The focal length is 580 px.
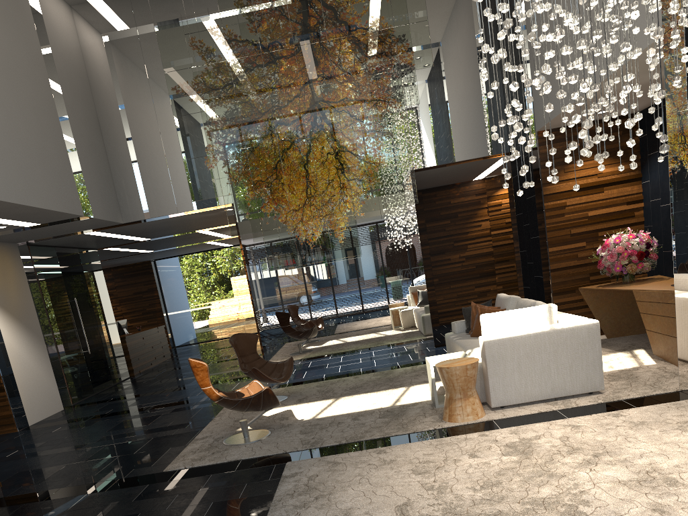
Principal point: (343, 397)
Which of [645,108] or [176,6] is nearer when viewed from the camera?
[645,108]

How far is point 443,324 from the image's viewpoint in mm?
12365

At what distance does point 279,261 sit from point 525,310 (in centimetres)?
418

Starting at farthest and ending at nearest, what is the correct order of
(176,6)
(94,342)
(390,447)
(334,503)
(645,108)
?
(94,342) > (176,6) > (645,108) > (390,447) > (334,503)

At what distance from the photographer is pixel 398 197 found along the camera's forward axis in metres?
8.16

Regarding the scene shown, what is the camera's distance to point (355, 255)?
27.4 ft

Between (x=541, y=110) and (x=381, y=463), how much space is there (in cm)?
540

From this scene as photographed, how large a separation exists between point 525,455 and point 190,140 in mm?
6579

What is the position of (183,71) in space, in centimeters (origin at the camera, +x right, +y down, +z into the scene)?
(-218, -443, 788)

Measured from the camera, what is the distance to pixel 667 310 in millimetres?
5897

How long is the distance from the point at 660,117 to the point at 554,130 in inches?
175

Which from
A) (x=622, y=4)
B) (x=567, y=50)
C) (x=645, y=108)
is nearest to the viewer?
(x=622, y=4)

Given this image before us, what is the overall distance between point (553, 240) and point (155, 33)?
6.03 meters

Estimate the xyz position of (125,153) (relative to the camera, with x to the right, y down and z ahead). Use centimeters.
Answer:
(-339, -379, 900)

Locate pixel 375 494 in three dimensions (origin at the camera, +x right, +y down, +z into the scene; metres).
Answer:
(0.21, 0.65, 3.88)

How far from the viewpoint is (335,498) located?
3938mm

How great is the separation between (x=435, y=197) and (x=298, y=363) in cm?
488

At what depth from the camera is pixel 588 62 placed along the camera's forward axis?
125 inches

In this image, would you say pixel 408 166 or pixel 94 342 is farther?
pixel 94 342

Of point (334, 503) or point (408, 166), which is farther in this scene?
point (408, 166)

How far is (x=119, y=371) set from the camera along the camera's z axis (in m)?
12.3

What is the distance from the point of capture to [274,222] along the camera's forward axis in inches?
326

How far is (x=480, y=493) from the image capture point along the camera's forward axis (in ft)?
11.8
